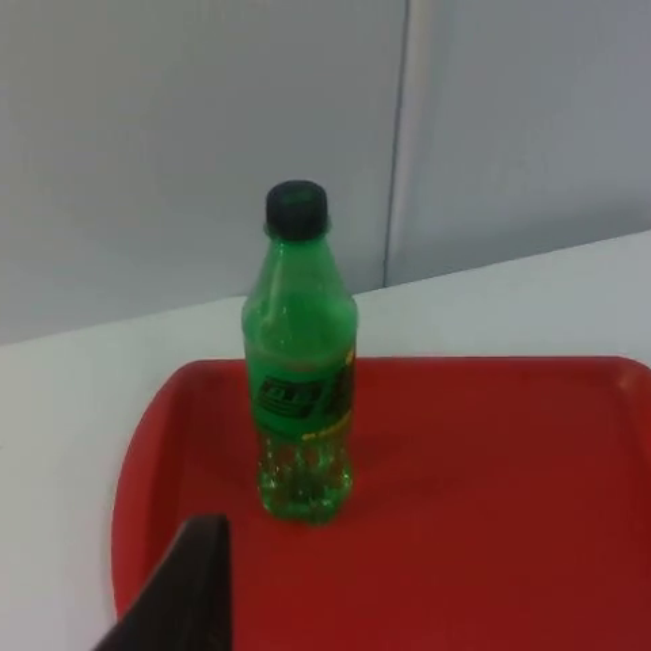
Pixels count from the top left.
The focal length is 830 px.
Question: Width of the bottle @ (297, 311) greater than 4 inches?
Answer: Nope

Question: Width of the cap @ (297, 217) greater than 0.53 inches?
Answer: Yep

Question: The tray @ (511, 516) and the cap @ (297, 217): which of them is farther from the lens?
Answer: The tray

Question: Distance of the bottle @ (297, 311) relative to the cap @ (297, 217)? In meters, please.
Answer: Around 0.055 meters

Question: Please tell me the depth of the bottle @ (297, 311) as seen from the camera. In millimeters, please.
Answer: Around 411 millimeters

